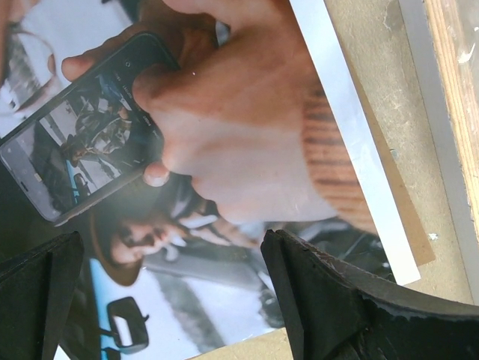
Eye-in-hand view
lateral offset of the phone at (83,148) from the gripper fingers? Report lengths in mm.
65 mm left

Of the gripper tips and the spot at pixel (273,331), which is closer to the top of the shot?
the gripper tips

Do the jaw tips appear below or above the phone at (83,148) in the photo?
below

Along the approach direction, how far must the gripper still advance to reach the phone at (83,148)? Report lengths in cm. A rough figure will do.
8 cm

